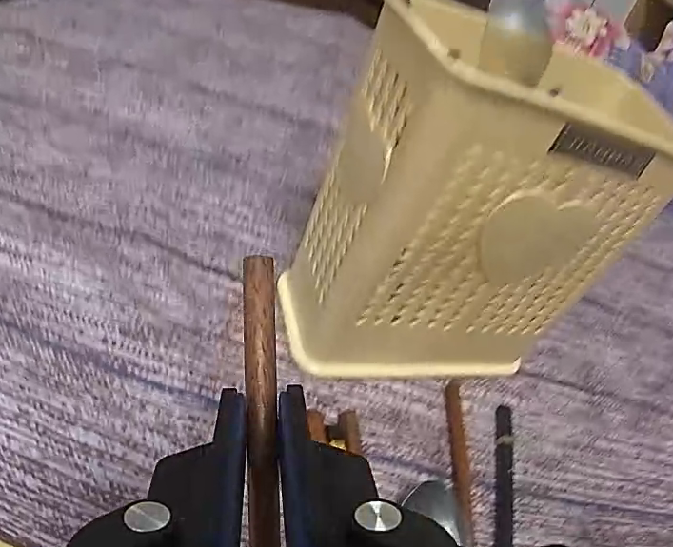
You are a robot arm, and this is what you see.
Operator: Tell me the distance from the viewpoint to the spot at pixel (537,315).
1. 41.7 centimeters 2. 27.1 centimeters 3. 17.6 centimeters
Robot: 2
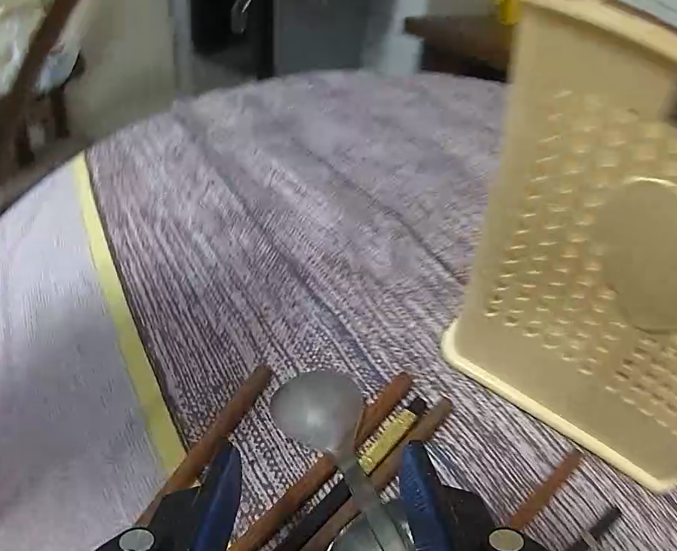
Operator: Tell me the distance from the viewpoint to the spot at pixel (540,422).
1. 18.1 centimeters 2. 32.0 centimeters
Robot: 1
